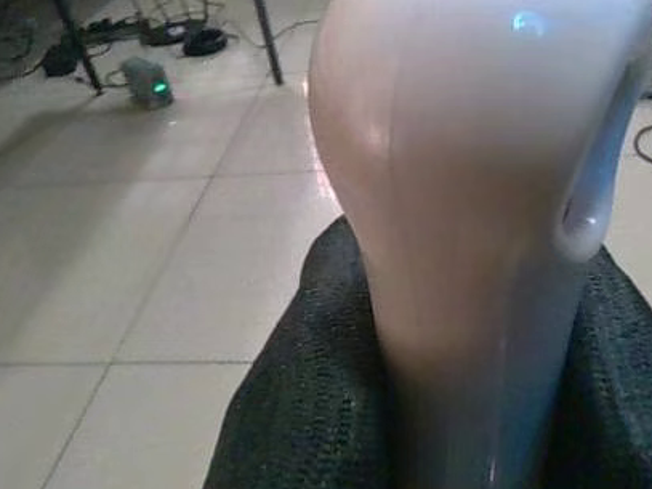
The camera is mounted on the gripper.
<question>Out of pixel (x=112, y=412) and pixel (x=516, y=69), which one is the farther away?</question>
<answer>Pixel (x=112, y=412).</answer>
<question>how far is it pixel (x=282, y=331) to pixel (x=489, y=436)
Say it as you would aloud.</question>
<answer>Three centimetres.</answer>
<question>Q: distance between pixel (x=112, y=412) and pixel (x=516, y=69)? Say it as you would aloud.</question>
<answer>Ninety-eight centimetres.</answer>
